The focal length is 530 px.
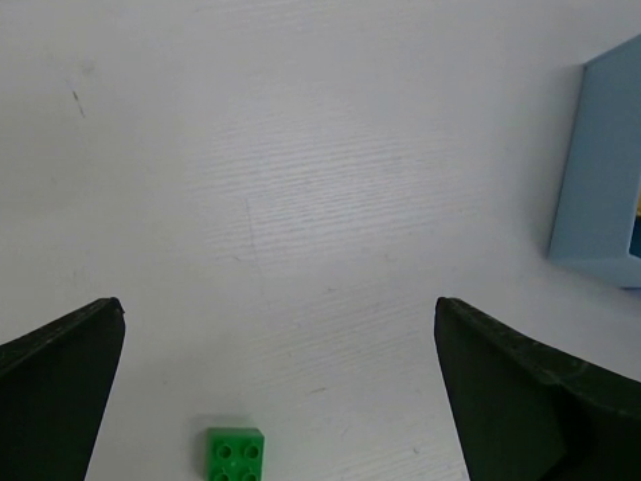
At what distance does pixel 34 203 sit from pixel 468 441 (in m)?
0.271

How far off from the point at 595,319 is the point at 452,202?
15.1 cm

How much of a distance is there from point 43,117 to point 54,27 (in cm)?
5.5

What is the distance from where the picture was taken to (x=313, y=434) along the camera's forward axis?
33.4cm

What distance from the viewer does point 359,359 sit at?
0.348 m

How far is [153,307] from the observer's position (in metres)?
0.310

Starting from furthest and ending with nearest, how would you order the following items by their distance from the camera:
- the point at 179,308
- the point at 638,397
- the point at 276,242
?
the point at 276,242 → the point at 179,308 → the point at 638,397

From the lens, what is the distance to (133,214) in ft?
1.020

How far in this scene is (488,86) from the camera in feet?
1.304

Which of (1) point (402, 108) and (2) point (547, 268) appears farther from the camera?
(2) point (547, 268)

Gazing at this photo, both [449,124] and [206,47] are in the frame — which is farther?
[449,124]

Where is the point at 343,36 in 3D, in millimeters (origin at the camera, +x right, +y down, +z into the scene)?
(15, -139, 364)

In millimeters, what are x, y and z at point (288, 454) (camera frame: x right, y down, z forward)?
(-21, 136, 328)

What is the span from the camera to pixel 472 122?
391 mm

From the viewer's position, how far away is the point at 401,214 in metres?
0.366

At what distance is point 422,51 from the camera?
0.382 m

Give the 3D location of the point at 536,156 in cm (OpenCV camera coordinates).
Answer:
(16.3, -6.3, 40.6)

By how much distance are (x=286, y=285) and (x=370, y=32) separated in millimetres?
185

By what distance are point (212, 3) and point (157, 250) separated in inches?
6.42

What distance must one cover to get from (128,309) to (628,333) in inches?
14.76

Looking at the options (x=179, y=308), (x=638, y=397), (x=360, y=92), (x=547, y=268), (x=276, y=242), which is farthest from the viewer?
(x=547, y=268)

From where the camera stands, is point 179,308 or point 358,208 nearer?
point 179,308

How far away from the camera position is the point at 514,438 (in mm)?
98
